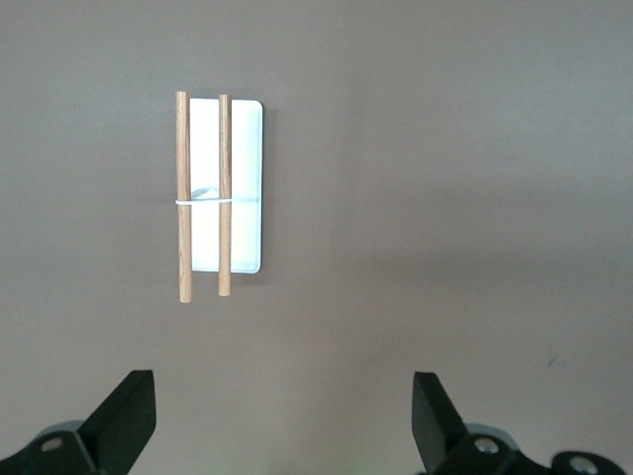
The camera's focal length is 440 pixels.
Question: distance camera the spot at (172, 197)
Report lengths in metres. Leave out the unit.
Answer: 0.621

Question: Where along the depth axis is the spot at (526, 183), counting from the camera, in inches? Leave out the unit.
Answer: 24.1

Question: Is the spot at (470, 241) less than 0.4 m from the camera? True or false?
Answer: False.

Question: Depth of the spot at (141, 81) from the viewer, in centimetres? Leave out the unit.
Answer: 58.9

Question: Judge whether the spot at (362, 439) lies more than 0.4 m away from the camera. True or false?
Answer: True.

